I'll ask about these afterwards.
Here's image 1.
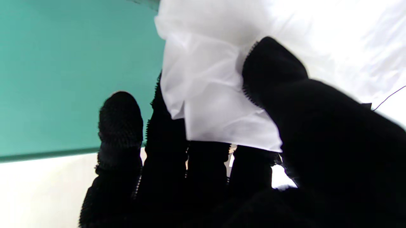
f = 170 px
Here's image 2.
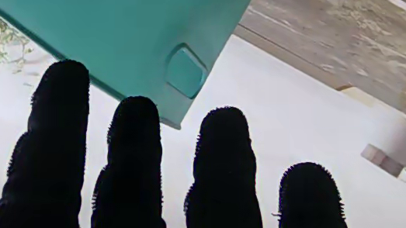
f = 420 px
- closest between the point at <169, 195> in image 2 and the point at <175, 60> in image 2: The point at <175, 60> in image 2.
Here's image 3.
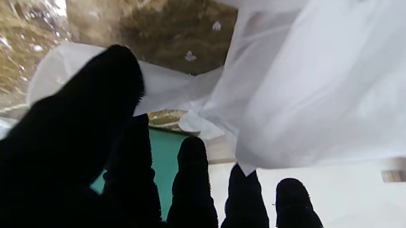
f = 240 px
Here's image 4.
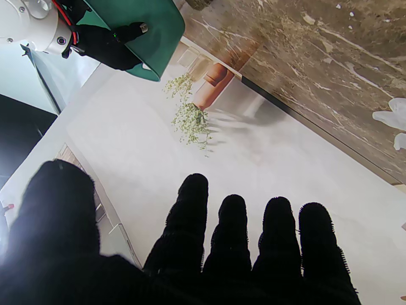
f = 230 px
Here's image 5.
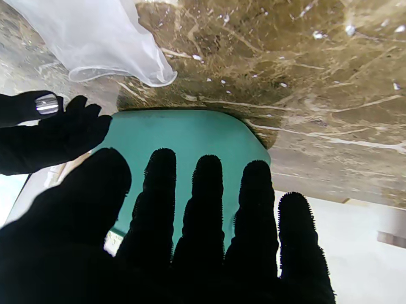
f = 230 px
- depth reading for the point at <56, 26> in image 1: 12.0 cm.
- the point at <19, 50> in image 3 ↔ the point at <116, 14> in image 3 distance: 6.7 cm.
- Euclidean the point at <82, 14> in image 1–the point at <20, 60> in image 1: 5.2 cm.
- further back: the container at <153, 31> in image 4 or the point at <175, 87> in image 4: The point at <175, 87> in image 4.
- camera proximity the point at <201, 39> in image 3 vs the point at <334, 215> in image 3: The point at <201, 39> in image 3.
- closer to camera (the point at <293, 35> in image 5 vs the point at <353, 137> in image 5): The point at <293, 35> in image 5.
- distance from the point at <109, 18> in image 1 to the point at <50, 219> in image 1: 59.3 cm.
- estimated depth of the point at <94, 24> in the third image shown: 10.7 cm.
